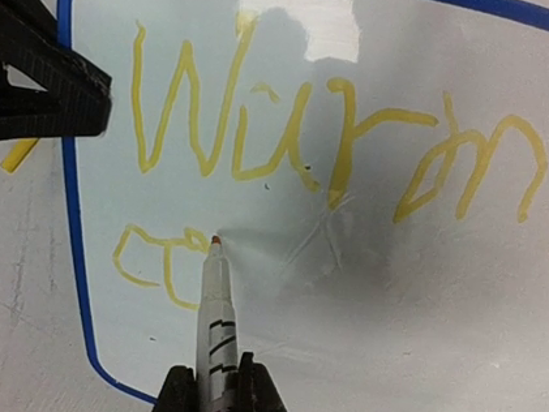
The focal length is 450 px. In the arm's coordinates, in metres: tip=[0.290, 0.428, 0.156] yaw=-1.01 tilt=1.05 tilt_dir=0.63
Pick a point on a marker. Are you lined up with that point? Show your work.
Marker: at (214, 317)
Where the gripper would land, going straight down: (256, 402)
Offset right in the picture ≈ -0.004 m
Offset up in the picture ≈ 0.017 m
Picture right, in the arm's axes = (cos(yaw), sin(yaw)) = (cos(-1.01), sin(-1.01)) = (0.532, -0.847)
Picture up, in the arm's axes = (-sin(yaw), cos(yaw)) = (0.847, 0.532)
Move = offset right × picture right + offset up × picture up = -0.004 × (0.532, -0.847) + 0.017 × (0.847, 0.532) = (0.012, 0.012) m
Goal = tip + move = (0.290, 0.428) + (0.012, 0.012) = (0.302, 0.440) m
Length of the move = √(0.012² + 0.012²) = 0.017 m
Lined up (within 0.02 m)? 0.017 < 0.02, so yes
